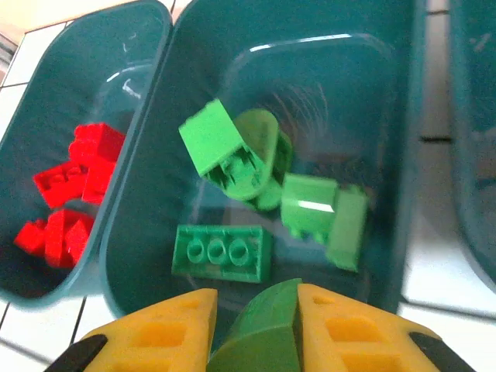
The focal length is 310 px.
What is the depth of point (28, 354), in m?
0.27
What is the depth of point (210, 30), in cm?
23.9
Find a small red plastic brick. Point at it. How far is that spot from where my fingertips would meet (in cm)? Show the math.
Where the fingertips would meet: at (254, 302), depth ~ 9.3 cm
Small red plastic brick: at (60, 184), depth ~ 28.3 cm
Ahead = object depth - fingertip depth = 28.3 - 9.3 = 19.0 cm
Right of the fingertips ~ -17.6 cm
Down from the fingertips ~ -3.9 cm
Distance = sqrt(ahead**2 + right**2 + down**2) = sqrt(19.0**2 + (-17.6)**2 + (-3.9)**2) = 26.2 cm
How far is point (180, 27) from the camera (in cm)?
22.2
